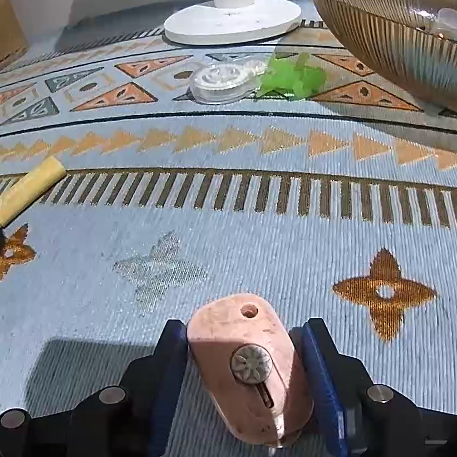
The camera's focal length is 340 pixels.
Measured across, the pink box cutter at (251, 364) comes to 0.03 metres.
